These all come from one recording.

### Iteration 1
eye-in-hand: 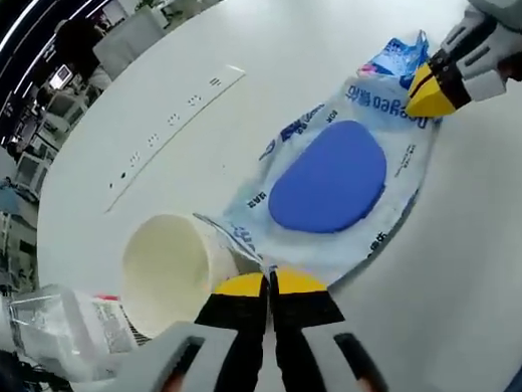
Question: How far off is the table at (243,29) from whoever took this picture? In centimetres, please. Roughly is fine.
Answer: 35 cm

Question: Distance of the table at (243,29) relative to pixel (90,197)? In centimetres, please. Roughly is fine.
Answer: 46 cm

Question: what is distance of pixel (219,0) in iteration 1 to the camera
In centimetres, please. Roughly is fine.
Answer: 180 cm


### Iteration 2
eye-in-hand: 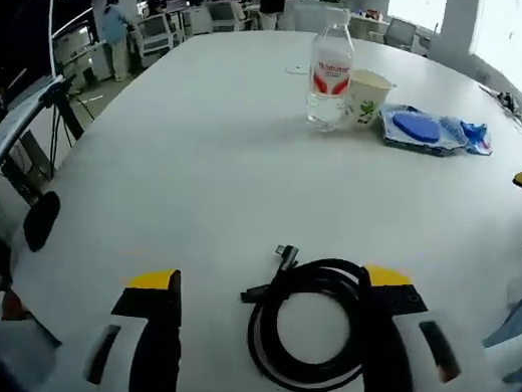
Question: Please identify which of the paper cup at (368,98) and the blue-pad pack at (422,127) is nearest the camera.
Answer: the paper cup

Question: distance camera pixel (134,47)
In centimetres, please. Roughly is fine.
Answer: 225 cm

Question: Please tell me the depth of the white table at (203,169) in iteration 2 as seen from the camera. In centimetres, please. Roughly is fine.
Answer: 25 cm

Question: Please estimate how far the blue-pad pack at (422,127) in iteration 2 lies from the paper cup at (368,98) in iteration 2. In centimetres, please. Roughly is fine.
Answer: 15 cm

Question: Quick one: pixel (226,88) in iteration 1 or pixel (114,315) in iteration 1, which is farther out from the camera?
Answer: pixel (226,88) in iteration 1

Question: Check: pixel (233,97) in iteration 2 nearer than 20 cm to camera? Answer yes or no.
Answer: no

